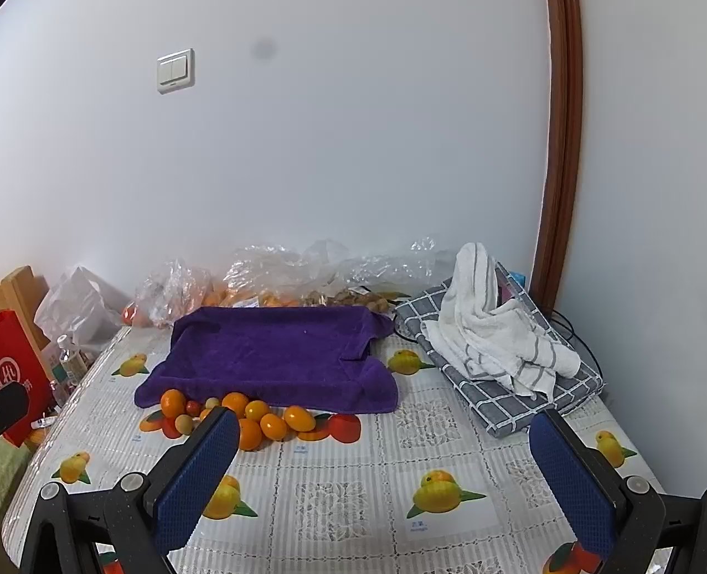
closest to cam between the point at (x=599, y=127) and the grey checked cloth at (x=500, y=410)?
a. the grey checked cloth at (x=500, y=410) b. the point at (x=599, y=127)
a.
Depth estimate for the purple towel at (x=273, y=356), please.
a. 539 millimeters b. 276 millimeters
a.
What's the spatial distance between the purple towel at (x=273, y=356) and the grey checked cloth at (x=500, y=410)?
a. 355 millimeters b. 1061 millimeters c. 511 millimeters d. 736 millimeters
a.
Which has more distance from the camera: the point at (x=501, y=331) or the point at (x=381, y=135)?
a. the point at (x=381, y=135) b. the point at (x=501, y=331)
a.
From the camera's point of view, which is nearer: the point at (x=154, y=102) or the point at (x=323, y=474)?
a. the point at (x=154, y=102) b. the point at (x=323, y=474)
b.
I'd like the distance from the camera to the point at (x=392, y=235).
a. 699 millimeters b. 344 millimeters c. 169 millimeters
a.
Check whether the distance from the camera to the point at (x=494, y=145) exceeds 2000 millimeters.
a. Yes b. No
b.
